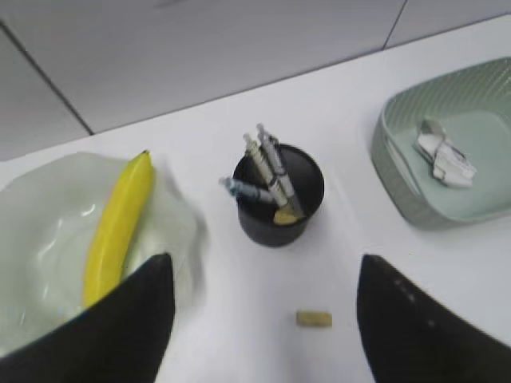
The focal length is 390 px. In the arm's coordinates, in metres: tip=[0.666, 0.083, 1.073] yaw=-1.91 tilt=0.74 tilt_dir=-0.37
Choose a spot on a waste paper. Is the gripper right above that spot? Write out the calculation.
Waste paper: at (444, 152)
Spot straight below the gripper: (252, 317)
Error right in the image ≈ 0.214 m
Error up in the image ≈ 0.176 m
Image right, in the arm's axes = (cos(yaw), sin(yaw)) = (cos(-1.91), sin(-1.91)) = (-0.333, -0.943)
Image up, in the arm's axes = (-sin(yaw), cos(yaw)) = (0.943, -0.333)
Move = error right · image right + error up · image up = 0.214 · (-0.333, -0.943) + 0.176 · (0.943, -0.333) = (0.095, -0.260) m
Goal = tip + move = (0.666, 0.083) + (0.095, -0.260) = (0.761, -0.177) m
Distance to move = √(0.095² + (-0.260)²) = 0.277 m
Lined up (within 0.02 m)? 0.277 ≥ 0.02, so no
